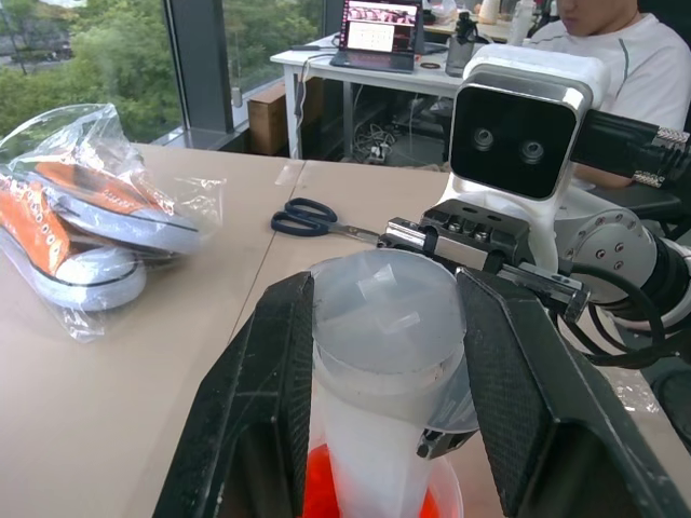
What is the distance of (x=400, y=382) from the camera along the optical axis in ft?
0.33

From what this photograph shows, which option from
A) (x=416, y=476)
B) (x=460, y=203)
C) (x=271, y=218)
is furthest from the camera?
(x=271, y=218)

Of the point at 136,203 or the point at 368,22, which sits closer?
the point at 136,203

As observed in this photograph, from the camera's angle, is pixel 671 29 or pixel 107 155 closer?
pixel 107 155

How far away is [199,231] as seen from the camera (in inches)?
17.01

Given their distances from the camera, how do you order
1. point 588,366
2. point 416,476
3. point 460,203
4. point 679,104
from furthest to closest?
1. point 679,104
2. point 460,203
3. point 416,476
4. point 588,366

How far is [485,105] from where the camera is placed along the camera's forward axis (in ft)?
0.46

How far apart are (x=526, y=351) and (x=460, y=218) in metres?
0.10

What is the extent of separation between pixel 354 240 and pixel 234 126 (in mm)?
1112

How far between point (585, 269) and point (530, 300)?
6.89 inches

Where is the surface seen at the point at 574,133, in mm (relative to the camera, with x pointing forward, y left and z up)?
(131, -72, 40)

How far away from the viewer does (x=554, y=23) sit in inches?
40.21

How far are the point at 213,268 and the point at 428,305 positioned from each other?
381 mm

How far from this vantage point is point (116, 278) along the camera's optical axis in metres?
0.38

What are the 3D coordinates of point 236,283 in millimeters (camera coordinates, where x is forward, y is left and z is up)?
(438, 109, -24)

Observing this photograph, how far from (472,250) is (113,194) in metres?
0.38

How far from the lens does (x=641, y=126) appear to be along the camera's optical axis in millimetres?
139

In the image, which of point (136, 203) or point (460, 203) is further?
point (136, 203)

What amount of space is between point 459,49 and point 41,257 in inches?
49.71

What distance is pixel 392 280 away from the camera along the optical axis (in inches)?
4.54

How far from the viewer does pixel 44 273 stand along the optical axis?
38.3 cm

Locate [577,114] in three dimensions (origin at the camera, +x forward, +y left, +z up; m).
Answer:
(0.129, -0.072, 0.045)

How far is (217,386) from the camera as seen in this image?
0.07 m
